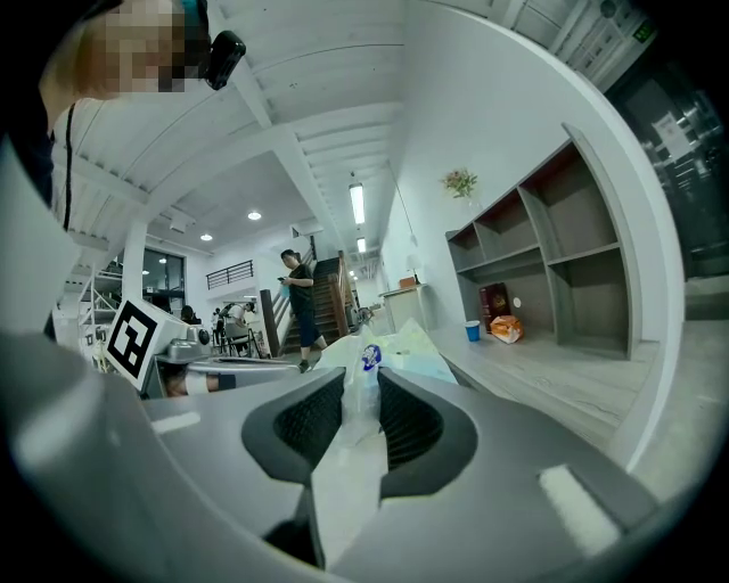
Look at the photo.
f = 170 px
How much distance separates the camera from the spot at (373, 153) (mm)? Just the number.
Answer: 1934
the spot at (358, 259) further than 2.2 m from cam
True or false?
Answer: True
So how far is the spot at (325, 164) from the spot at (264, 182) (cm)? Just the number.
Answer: 113.7
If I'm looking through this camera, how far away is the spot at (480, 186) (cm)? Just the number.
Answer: 73.5
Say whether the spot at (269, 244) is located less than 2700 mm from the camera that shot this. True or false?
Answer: False
